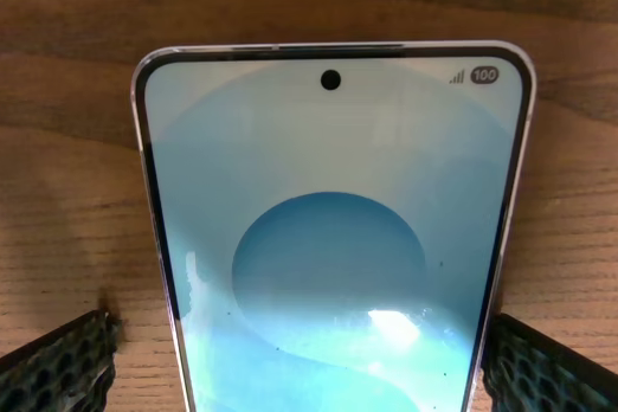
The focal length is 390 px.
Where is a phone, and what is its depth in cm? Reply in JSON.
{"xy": [333, 150], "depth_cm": 7.0}
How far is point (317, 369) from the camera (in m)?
0.089
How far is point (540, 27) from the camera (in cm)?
7.0
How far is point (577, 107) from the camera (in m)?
0.075
